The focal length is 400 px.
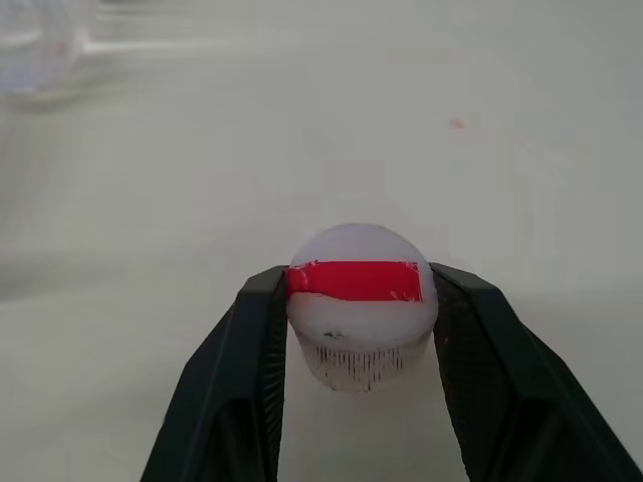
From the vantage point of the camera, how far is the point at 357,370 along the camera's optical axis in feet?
0.27

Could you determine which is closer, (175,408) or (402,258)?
(175,408)

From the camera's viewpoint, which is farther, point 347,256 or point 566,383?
point 347,256

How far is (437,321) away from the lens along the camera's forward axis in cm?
8.8

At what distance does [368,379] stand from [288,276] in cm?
2.8

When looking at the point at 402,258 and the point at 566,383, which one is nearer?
the point at 566,383

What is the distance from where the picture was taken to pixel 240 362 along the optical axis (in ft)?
0.21

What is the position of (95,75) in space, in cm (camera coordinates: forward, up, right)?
(18.7, 7.9, -10.5)

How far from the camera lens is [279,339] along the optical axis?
0.08 m

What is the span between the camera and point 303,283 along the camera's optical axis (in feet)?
0.28

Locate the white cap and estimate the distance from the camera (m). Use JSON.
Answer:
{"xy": [362, 336], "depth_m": 0.079}

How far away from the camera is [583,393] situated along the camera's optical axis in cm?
6.3

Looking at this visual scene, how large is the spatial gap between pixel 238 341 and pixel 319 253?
29 mm

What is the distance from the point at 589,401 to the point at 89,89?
21.3 cm

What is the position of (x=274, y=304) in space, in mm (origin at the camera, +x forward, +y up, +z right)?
(76, -12, -8)

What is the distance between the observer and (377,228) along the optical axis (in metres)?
0.09

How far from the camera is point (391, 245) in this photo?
8.8cm
